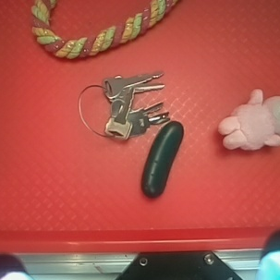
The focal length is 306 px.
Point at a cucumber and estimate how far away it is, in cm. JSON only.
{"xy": [161, 158], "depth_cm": 27.3}
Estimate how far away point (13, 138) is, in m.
0.292
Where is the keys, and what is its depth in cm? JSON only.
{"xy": [128, 108], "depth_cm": 28.5}
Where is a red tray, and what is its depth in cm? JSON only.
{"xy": [148, 218], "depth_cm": 28.8}
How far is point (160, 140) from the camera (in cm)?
27.4
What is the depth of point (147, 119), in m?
0.290
